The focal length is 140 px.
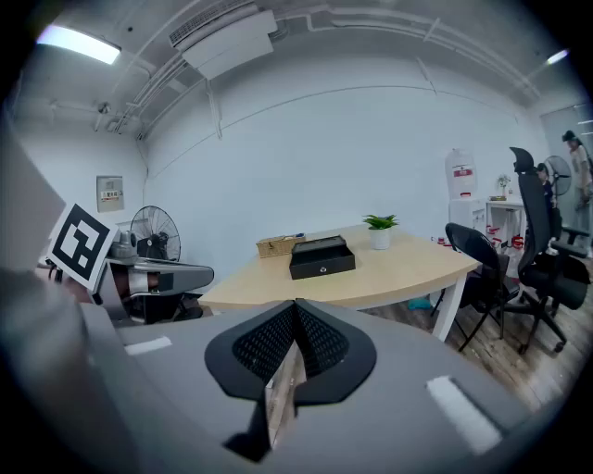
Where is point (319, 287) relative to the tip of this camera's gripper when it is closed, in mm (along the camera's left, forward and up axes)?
(-75, 311, -117)

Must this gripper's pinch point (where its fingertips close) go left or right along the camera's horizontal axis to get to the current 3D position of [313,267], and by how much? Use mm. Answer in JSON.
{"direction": "right", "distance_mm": 64}

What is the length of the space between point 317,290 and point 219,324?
37.9 cm

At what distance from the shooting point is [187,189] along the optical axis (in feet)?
4.933

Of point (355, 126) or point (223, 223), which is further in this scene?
point (223, 223)

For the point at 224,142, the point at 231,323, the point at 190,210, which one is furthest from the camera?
the point at 190,210

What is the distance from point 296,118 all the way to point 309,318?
1.592 meters

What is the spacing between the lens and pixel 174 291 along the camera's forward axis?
0.123m

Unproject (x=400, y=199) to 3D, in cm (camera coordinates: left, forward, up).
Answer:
(-97.8, 113.0, 32.0)

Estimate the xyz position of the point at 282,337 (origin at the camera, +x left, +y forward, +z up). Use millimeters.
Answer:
(11, 88, -77)

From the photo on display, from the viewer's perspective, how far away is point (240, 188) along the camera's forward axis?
137.4 cm

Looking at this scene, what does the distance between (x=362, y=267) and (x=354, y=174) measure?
998 millimetres

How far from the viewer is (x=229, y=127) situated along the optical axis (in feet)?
4.175

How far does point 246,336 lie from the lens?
0.199 feet

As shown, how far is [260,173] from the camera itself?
51.55 inches

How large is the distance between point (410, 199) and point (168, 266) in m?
1.616

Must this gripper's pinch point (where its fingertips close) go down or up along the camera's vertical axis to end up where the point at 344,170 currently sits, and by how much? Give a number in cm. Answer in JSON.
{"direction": "up", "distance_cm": 62.3}

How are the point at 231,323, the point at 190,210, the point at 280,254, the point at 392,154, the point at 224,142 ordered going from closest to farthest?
the point at 231,323
the point at 280,254
the point at 392,154
the point at 224,142
the point at 190,210

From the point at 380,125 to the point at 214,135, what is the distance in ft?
5.921

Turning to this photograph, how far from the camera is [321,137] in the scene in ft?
3.759

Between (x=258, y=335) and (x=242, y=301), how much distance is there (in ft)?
1.356

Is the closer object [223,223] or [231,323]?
[231,323]

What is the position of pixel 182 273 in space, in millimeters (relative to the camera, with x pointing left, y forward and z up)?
(135, 135, -48)

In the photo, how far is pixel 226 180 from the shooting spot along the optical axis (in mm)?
1384

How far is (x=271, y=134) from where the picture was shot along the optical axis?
1.218 meters

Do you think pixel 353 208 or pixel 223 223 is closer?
pixel 353 208

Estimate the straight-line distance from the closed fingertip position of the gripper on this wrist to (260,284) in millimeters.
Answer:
450
